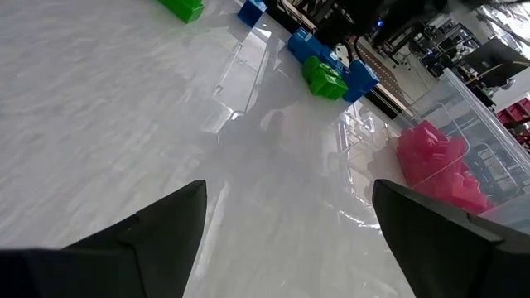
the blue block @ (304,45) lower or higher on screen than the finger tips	higher
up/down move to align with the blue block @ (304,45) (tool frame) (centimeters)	6.2 up
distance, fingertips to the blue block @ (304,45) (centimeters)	42.2
